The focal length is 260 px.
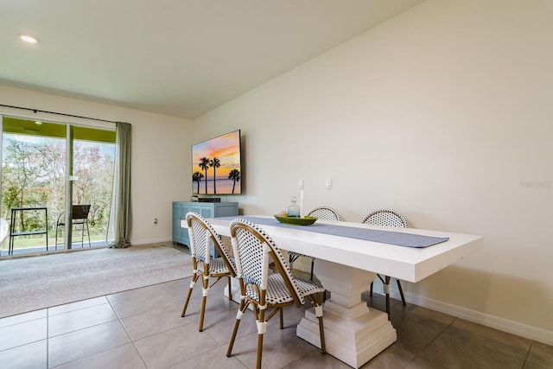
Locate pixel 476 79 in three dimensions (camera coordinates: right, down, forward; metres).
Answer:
(1.58, -0.83, 2.07)

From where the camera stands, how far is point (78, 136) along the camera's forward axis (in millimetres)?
4773

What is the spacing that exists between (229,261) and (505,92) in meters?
2.41

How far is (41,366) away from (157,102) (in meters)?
4.33

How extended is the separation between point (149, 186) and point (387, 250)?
17.5 feet

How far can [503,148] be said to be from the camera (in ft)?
6.37

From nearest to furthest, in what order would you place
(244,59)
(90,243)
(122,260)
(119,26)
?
1. (119,26)
2. (244,59)
3. (122,260)
4. (90,243)

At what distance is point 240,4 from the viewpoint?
7.81ft

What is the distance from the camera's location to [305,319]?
1.86 m

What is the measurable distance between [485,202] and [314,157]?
70.1 inches

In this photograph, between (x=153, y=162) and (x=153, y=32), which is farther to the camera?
(x=153, y=162)

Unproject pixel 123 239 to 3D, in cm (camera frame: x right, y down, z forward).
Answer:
(-289, 105, 496)

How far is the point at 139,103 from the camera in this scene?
4.92m

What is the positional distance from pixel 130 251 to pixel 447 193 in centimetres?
485

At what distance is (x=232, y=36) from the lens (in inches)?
112

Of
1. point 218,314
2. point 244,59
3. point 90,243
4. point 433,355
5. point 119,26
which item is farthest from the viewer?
point 90,243

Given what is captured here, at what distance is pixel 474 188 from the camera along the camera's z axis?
2.07m

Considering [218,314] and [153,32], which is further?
[153,32]

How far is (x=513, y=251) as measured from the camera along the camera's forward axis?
1899mm

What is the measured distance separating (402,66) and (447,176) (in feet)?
3.73

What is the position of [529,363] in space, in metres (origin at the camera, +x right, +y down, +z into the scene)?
(1.50, 1.06, 1.56)

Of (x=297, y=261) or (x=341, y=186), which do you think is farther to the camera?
(x=297, y=261)

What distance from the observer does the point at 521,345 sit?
174 centimetres
